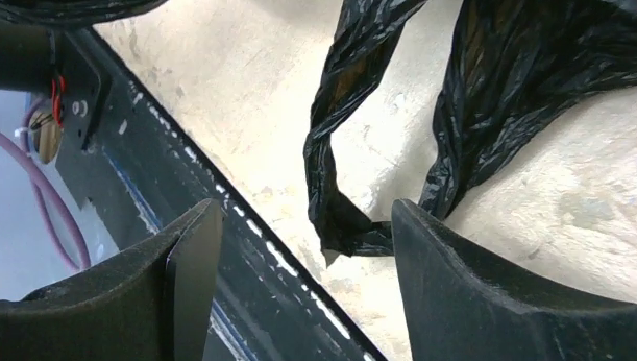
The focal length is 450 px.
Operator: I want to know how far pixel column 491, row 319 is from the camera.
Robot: around 0.070 metres
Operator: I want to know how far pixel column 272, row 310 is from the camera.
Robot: around 0.243 metres
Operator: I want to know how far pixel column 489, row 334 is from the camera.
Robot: around 0.070 metres
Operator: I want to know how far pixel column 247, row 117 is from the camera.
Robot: around 0.253 metres
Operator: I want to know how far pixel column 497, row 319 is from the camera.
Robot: around 0.067 metres
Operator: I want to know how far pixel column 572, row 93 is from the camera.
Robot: around 0.144 metres
